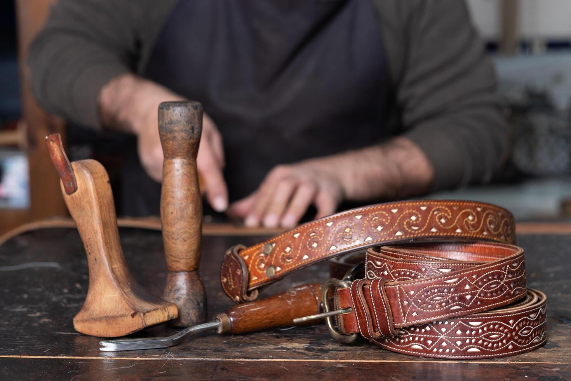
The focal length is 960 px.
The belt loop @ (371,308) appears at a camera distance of 71.0 cm.
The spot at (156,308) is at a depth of 73.1 cm.
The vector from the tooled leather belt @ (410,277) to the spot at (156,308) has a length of 19.4 cm.
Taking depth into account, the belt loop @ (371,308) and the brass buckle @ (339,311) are 2.6 cm apart.
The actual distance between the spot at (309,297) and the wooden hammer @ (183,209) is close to 12.5 cm.
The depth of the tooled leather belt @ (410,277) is 72.5 cm.
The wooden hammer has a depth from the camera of 75.0 cm.
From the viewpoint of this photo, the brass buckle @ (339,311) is 71.9 cm away.
